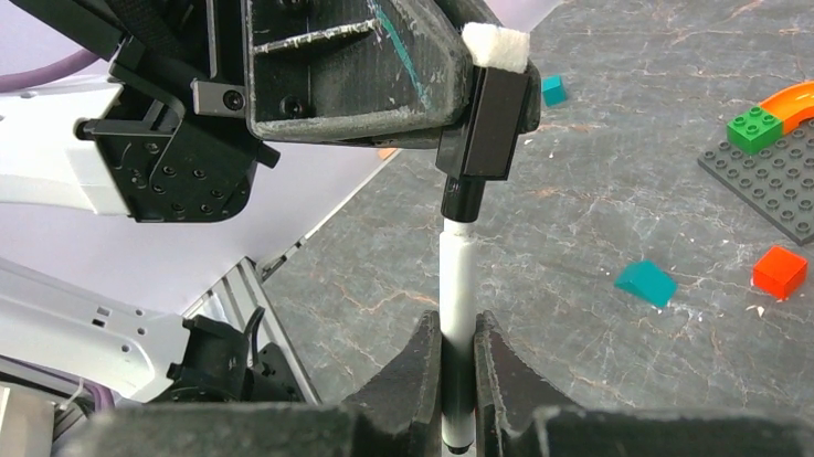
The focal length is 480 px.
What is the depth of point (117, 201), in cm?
24.7
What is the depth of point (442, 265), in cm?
11.6
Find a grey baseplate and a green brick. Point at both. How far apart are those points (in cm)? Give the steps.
Grey baseplate: at (791, 181), depth: about 39.5 cm
Green brick: at (756, 129), depth: about 41.2 cm
Difference across the image: about 5.2 cm
Depth difference = 41.2 - 39.5 = 1.7 cm
Total distance = sqrt(difference across the image^2 + depth difference^2) = sqrt(5.2^2 + 1.7^2) = 5.5 cm
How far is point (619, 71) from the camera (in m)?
0.588
